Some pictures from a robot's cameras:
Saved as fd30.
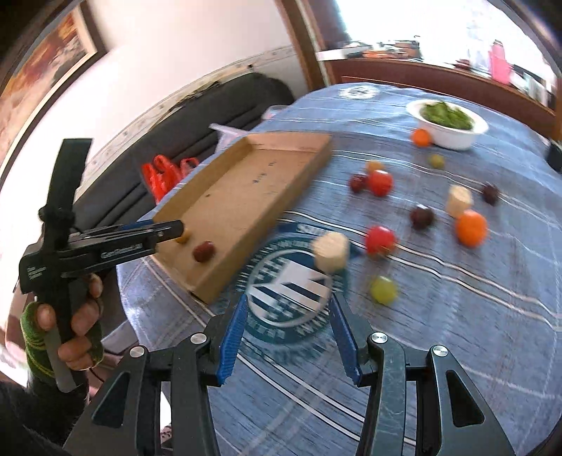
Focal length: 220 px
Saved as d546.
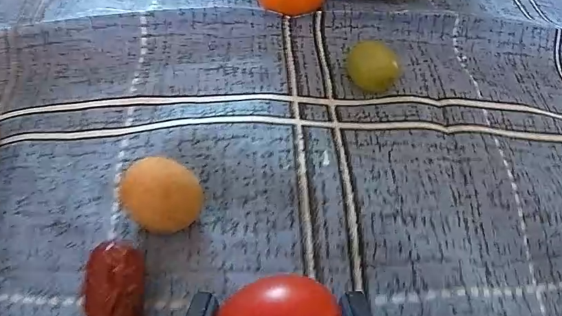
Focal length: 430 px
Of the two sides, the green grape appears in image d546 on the right.
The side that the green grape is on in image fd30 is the right.
